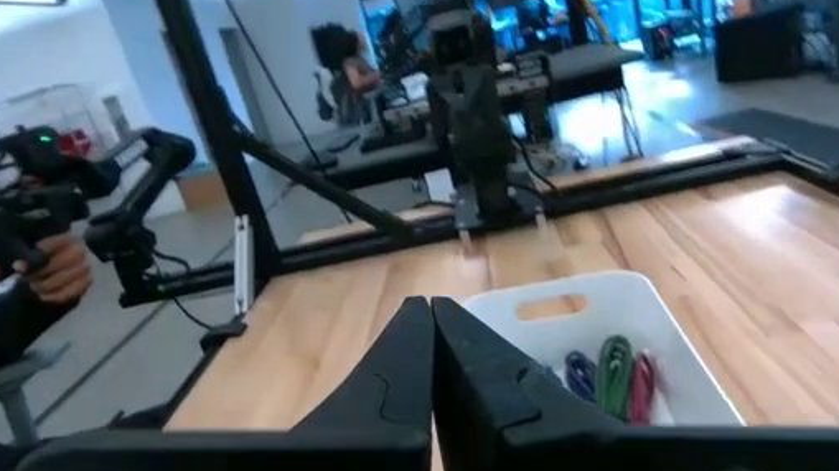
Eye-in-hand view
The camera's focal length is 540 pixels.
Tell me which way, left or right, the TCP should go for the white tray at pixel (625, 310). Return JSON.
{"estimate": "right"}

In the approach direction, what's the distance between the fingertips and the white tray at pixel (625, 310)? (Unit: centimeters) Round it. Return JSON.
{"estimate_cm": 25}

